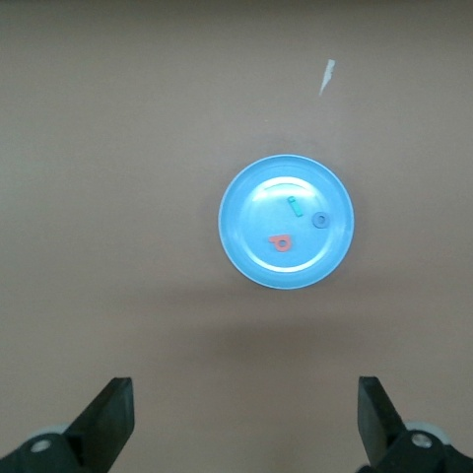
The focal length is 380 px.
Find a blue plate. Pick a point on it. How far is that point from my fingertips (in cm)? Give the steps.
Where the fingertips would meet: pixel (247, 385), depth: about 16.4 cm
Blue plate: pixel (286, 211), depth: about 57.7 cm
Ahead = object depth - fingertip depth = 57.7 - 16.4 = 41.3 cm
Right of the fingertips: about 3.3 cm
Down from the fingertips: about -10.7 cm
Straight-line distance = sqrt(ahead^2 + right^2 + down^2) = sqrt(41.3^2 + 3.3^2 + (-10.7)^2) = 42.8 cm
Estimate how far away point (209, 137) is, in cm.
57.2
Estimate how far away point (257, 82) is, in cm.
56.4
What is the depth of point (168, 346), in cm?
60.1
